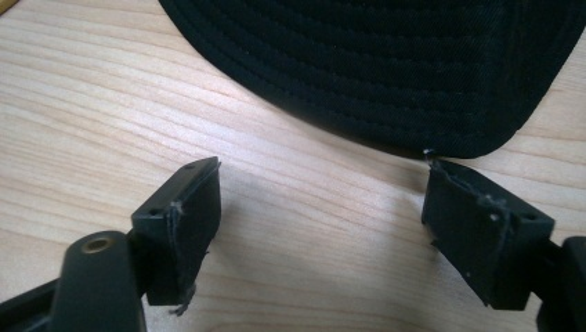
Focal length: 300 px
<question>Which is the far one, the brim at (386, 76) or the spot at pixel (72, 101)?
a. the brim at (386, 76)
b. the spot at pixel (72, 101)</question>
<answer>b.</answer>
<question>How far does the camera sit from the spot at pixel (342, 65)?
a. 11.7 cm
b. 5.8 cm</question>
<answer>a.</answer>
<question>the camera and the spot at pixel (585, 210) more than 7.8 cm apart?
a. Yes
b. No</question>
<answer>a.</answer>
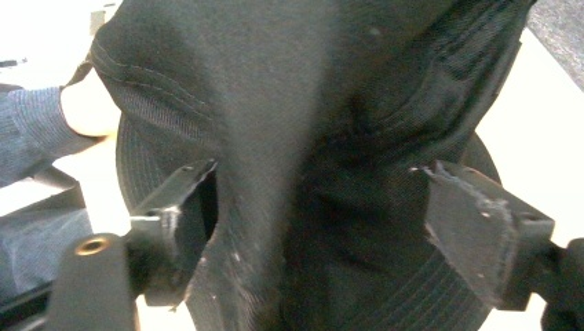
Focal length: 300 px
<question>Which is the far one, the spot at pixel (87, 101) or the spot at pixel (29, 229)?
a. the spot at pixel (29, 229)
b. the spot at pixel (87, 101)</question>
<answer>a.</answer>
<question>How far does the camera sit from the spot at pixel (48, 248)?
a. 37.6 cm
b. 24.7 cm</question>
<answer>a.</answer>
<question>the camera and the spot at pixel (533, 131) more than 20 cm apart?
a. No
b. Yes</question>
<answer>b.</answer>
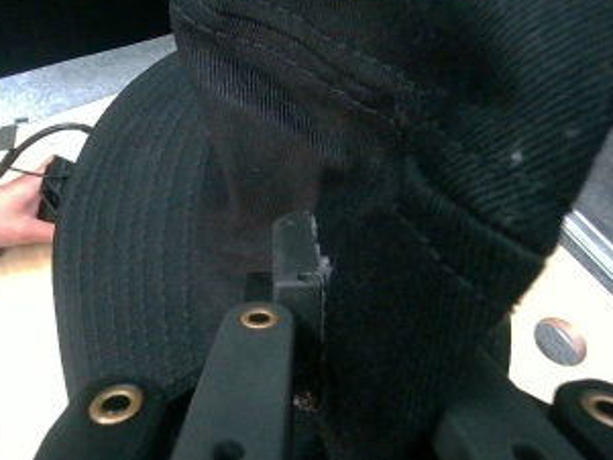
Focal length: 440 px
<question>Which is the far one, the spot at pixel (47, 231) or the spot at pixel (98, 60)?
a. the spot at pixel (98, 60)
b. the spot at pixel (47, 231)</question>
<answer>a.</answer>
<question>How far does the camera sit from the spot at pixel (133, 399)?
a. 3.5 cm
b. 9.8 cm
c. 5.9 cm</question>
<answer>c.</answer>
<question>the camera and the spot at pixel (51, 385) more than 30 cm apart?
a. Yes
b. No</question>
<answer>a.</answer>
